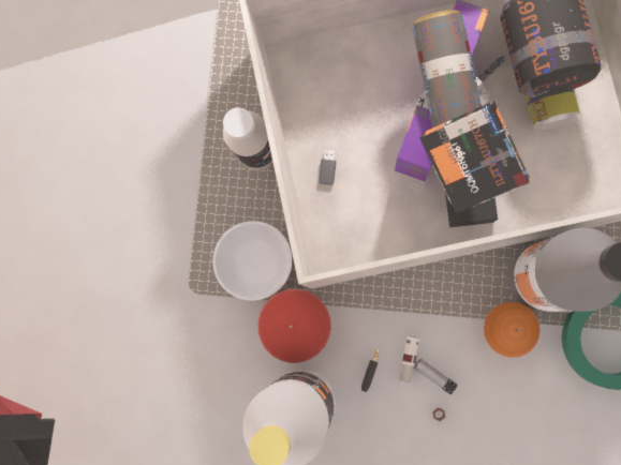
So is the can at pixel <446, 65> further from the camera than 70 inches, would you say? Answer yes or no.
Answer: No
From the camera's viewpoint, is the bottle at pixel <289, 420> closer in than point <508, 16>? Answer yes or no.
Answer: Yes
Which has more distance from the camera: point <302, 64> or point <266, 92>?
Answer: Point <302, 64>
Estimate the camera's range to point <483, 48>.
Answer: ~36.6 inches
What is the distance between the camera and point <578, 162>?
Answer: ~35.8 inches
